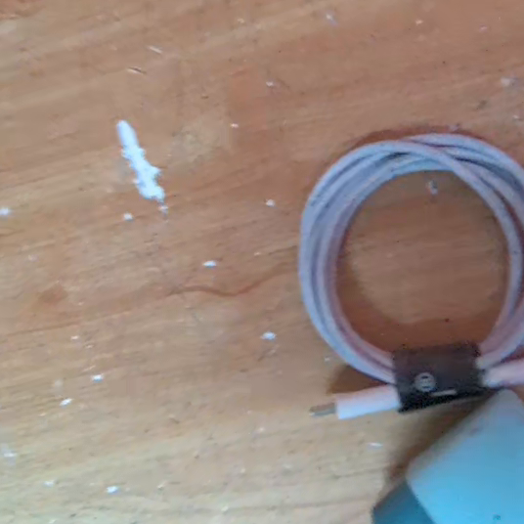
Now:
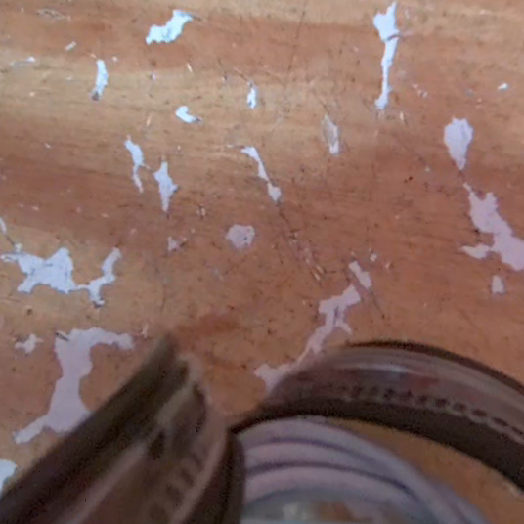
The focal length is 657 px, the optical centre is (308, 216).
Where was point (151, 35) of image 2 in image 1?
out of view
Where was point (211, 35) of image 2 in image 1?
out of view
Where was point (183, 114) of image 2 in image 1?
out of view
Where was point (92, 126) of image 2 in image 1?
out of view
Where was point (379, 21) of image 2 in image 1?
out of view
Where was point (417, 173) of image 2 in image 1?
out of view
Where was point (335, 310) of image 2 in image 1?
out of view
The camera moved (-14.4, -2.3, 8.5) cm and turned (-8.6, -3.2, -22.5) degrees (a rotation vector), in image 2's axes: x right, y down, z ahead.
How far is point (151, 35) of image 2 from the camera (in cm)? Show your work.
Match in image 1: out of view, so can't triangulate
Depth by eye ≈ 15.9 cm
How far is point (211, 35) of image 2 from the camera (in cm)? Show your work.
Match in image 1: out of view, so can't triangulate
Depth by eye ≈ 15.5 cm
